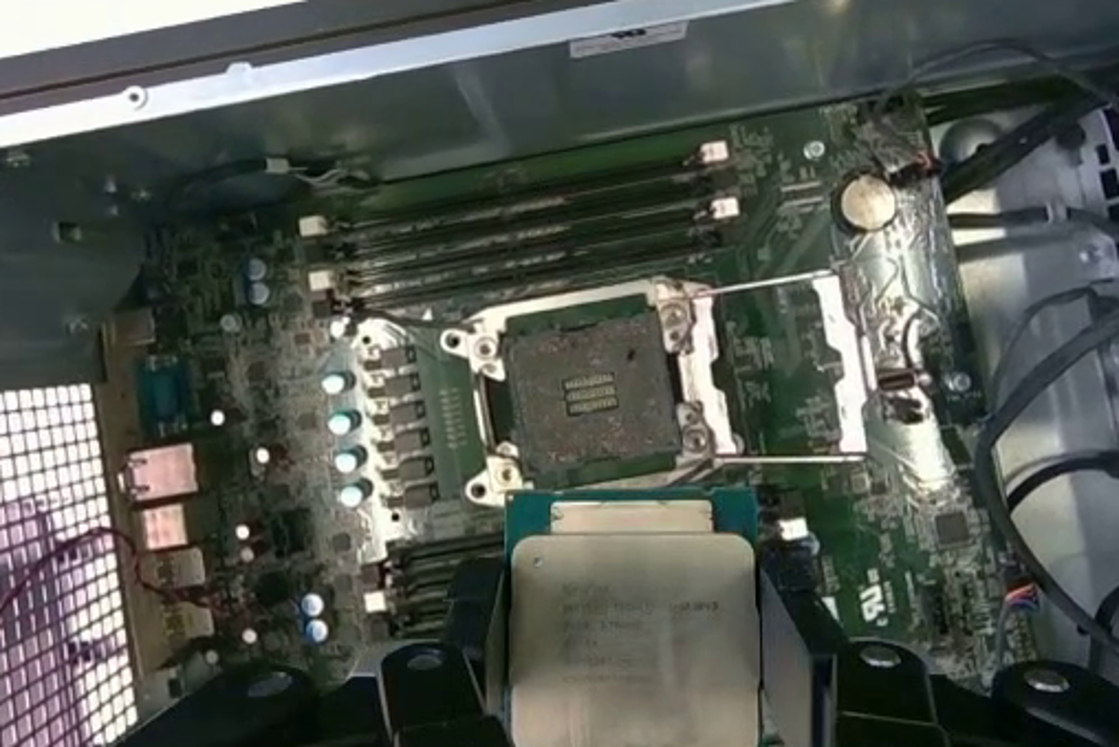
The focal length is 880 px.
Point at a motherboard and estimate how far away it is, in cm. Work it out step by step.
Pixel: (723, 302)
Opposite edges: (138, 486), (976, 384)
Size in the image = sqrt((976 - 138)^2 + (486 - 384)^2) = 844 px
Physical size: about 29.9 cm
Distance from the camera = focal length * physical size / size in the image = 880 * 29.9 / 844 = 31.2 cm
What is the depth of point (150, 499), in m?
0.298
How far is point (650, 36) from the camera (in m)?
0.224
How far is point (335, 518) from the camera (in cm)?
32.2
